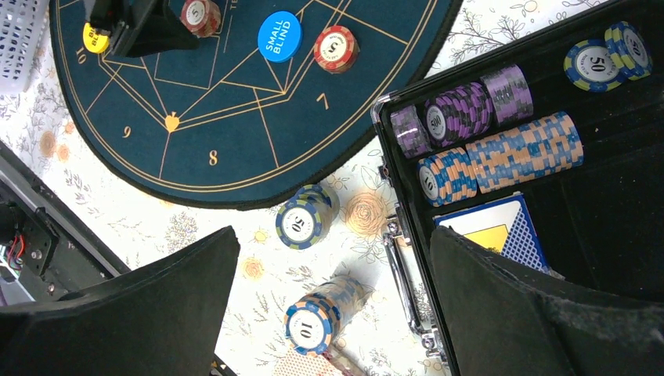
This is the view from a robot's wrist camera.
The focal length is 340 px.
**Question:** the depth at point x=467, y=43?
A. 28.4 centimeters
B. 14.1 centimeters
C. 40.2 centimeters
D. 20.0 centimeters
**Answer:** A

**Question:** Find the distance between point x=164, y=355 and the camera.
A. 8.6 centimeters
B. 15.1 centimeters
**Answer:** A

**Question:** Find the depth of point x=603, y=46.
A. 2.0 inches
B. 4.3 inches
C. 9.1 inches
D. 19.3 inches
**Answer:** C

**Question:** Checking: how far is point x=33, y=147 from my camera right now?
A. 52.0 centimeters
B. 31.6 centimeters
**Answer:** A

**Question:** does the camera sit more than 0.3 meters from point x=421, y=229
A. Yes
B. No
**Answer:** B

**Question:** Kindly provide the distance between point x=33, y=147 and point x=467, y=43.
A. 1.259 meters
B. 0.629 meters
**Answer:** B

